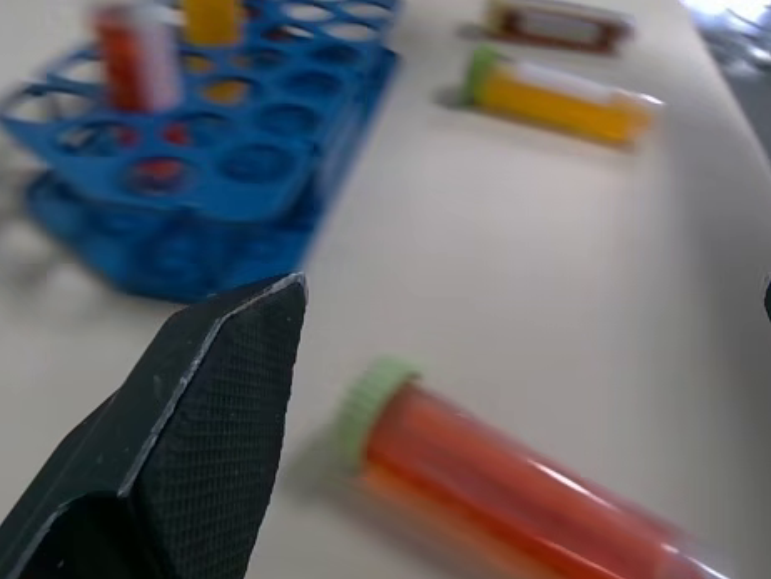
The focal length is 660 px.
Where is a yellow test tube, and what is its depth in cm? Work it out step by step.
Pixel: (524, 90)
Opposite edges: (468, 73), (645, 128)
Size in pixels = √((645 − 468)² + (128 − 73)²) = 185 px
Real size ≈ 10.9 cm
Depth = focal length × real size ÷ size in pixels = 660 × 10.9 ÷ 185 = 38.9 cm
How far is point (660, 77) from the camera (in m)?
0.480
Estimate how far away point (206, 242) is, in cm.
24.0
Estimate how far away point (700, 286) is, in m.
0.295
